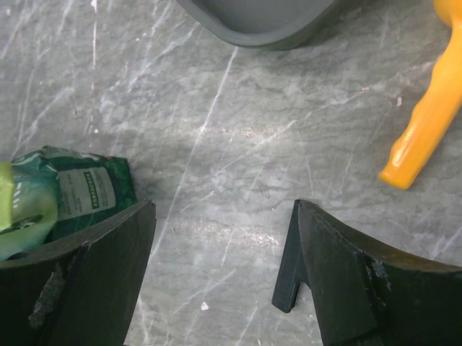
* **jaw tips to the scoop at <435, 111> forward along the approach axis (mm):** 72
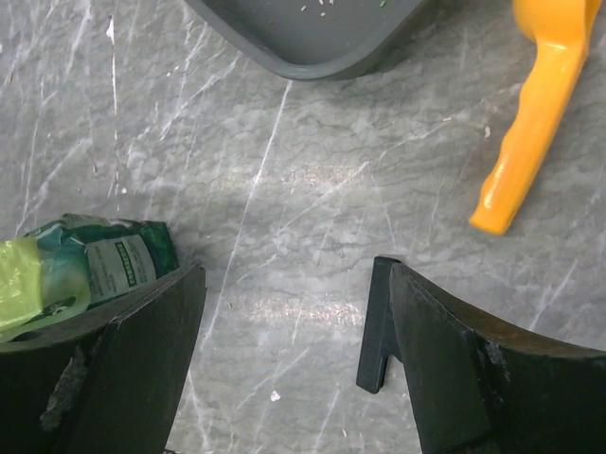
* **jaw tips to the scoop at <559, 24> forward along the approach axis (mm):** 128
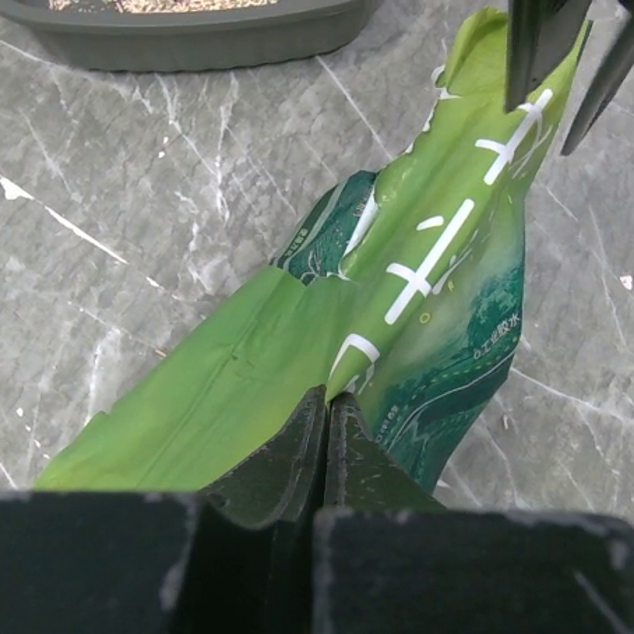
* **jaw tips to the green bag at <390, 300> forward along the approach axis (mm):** 27
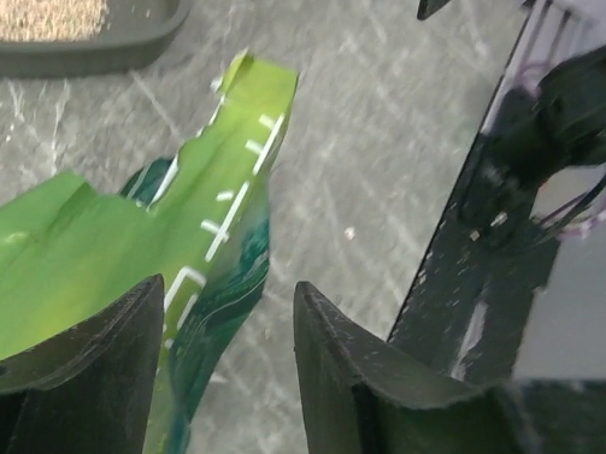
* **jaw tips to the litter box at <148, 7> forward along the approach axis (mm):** 384
